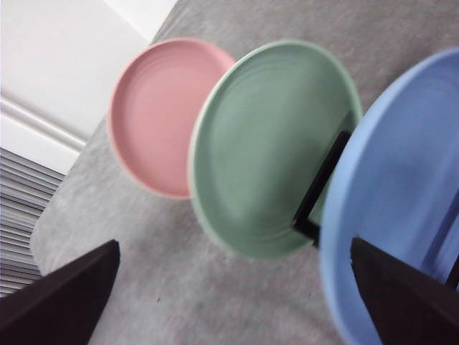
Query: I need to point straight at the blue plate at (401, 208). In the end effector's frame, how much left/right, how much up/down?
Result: right by 0.115 m, down by 0.033 m
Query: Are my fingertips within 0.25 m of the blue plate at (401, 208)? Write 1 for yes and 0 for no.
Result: 1
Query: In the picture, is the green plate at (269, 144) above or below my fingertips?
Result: above
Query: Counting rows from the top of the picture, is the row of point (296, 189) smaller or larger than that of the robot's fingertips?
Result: smaller
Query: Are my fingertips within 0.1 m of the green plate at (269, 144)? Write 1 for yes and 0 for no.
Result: 0
